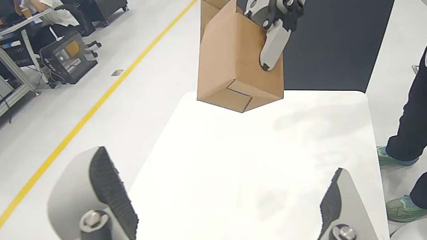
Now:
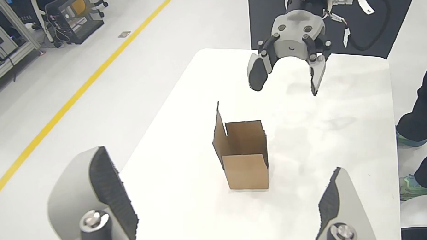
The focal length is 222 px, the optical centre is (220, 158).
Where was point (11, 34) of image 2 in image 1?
[6, 77]
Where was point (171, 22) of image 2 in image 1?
[162, 58]
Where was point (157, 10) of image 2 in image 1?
[148, 48]
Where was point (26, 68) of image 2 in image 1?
[21, 109]
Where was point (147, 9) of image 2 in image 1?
[138, 47]
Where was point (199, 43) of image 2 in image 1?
[189, 77]
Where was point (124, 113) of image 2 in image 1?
[118, 150]
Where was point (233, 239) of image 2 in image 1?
out of view
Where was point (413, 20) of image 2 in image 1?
[391, 41]
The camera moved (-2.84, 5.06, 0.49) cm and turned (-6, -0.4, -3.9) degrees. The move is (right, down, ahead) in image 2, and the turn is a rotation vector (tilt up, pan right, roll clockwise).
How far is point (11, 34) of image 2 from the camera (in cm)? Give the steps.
Match in image 1: (6, 77)
Lens distortion: too large to triangulate
Estimated depth ≈ 237.5 cm
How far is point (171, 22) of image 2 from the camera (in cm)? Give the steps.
Match in image 1: (162, 58)
Lens distortion: small
Corrected for the turn = (162, 58) rotated by (6, 0.4, 3.9) degrees = (169, 25)
Parallax in y = 25 − 22 = 3 px, too small to triangulate
Estimated depth ≈ 240.2 cm
